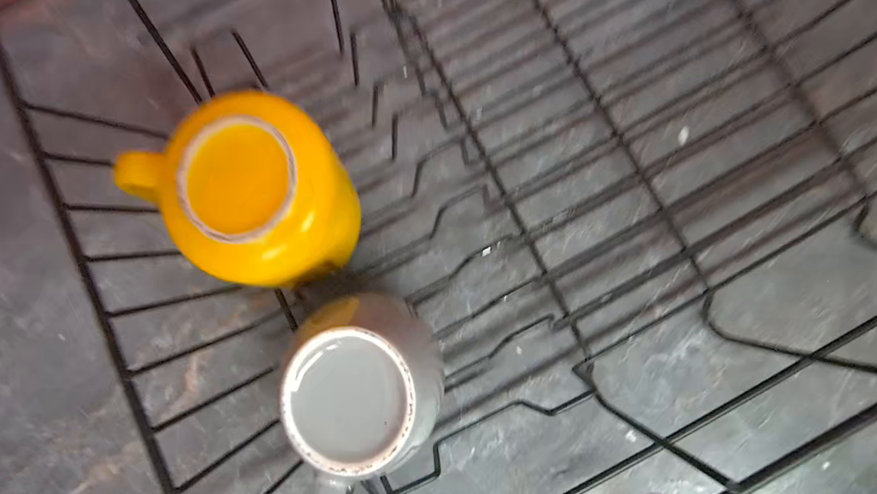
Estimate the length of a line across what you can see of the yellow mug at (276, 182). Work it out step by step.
Real size: about 7.6 cm
Opposite edges: (176, 244), (332, 148)
Size in pixels = sqrt((332 - 176)^2 + (244 - 148)^2) = 183 px
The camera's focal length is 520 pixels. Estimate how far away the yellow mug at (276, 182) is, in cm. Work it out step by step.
Distance from the camera = focal length * real size / size in pixels = 520 * 7.6 / 183 = 21.6 cm
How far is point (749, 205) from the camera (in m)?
0.33
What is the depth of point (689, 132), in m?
0.34
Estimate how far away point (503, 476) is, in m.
0.31
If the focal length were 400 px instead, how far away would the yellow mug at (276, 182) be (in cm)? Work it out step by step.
Distance from the camera = focal length * real size / size in pixels = 400 * 7.6 / 183 = 16.6 cm
